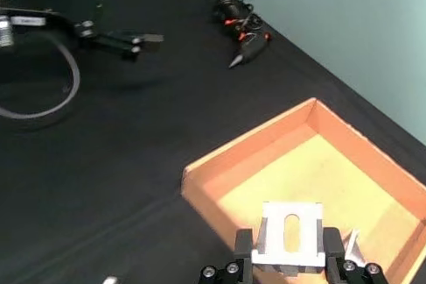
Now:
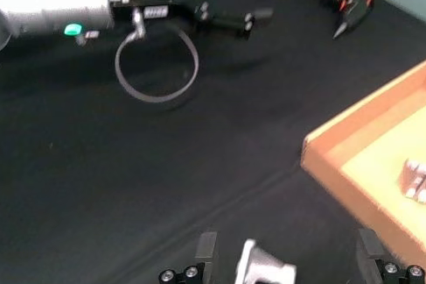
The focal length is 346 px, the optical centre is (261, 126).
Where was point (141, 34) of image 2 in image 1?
[5, 43]
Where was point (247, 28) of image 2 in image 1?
[134, 51]
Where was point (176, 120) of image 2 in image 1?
[46, 139]
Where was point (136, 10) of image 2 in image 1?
[0, 17]
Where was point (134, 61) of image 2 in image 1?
[2, 68]
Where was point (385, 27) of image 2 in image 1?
[279, 62]
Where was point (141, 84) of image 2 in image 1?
[6, 96]
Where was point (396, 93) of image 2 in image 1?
[280, 127]
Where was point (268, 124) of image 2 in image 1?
[151, 149]
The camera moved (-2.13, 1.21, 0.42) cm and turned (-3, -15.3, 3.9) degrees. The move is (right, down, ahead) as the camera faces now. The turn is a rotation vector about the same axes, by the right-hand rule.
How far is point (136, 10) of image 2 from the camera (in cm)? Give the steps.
Same point in image 1: (0, 17)
Lens distortion: small
Corrected for the turn = (0, 17) rotated by (3, 15.3, -3.9) degrees = (114, 27)
Parallax in x = 114 − 136 = -22 px
Pixels from centre = 114 − 261 = -147 px
Depth = (focal length × move right − pixels from centre × move ahead) / parallax = (346 × (-2.13) − (-147) × 0.42) / (-22) = (-736.98 − (-61.74)) / (-22) = -675.24 / (-22) = 30.7 cm
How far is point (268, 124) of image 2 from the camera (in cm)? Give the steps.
Same point in image 1: (151, 149)
Lens distortion: small
Corrected for the turn = (151, 149) rotated by (3, 15.3, -3.9) degrees = (248, 134)
Parallax in x = 248 − 268 = -20 px
Pixels from centre = 248 − 261 = -13 px
Depth = (focal length × move right − pixels from centre × move ahead) / parallax = (346 × (-2.13) − (-13) × 0.42) / (-20) = (-736.98 − (-5.46)) / (-20) = -731.52 / (-20) = 36.6 cm
